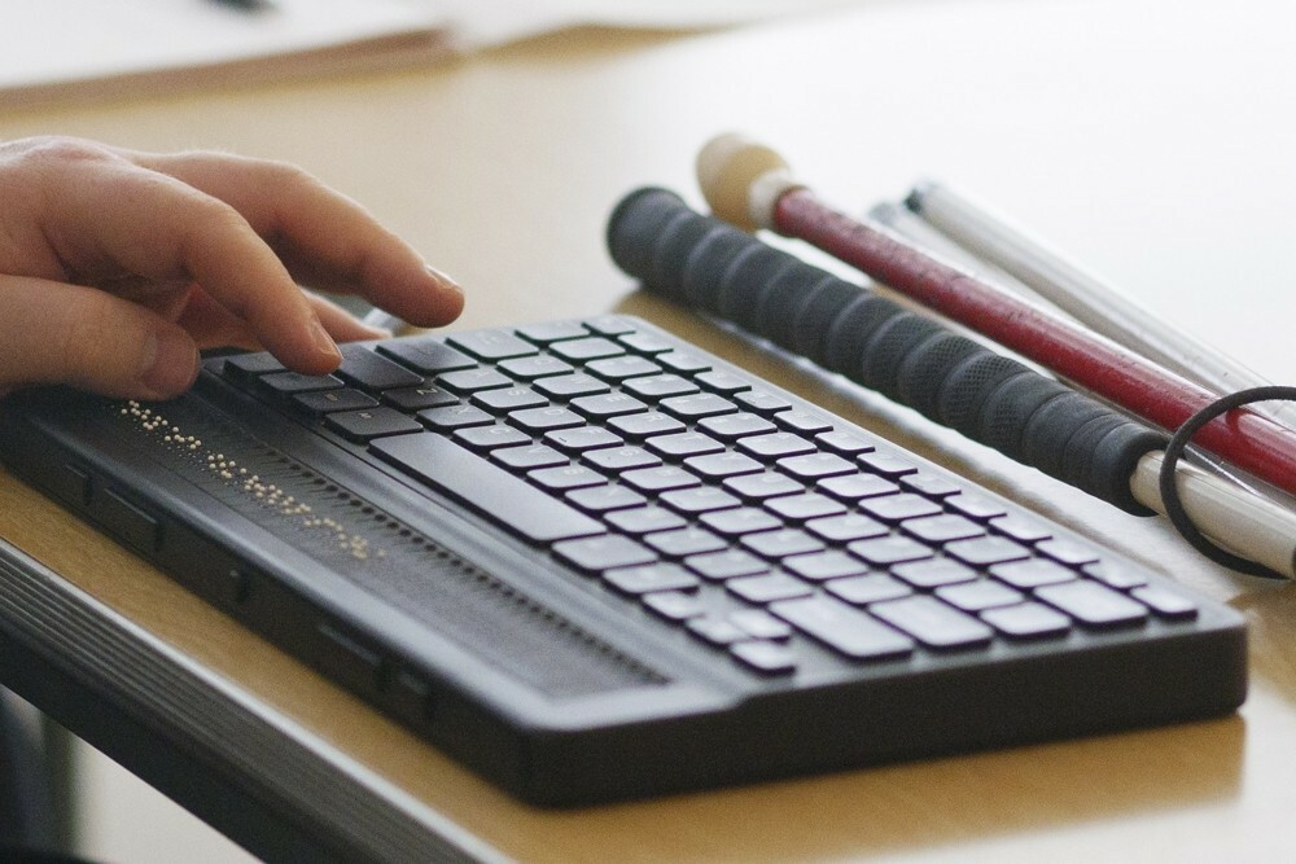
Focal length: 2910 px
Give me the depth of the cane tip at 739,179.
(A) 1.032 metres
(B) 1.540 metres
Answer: A
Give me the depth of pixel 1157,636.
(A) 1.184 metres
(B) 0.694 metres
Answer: B
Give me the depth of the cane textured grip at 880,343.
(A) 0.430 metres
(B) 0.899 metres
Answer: B
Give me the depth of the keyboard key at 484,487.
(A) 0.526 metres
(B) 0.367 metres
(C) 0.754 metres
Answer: C
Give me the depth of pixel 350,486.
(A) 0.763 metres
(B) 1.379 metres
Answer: A
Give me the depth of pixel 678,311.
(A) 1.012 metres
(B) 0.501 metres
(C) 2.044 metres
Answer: A
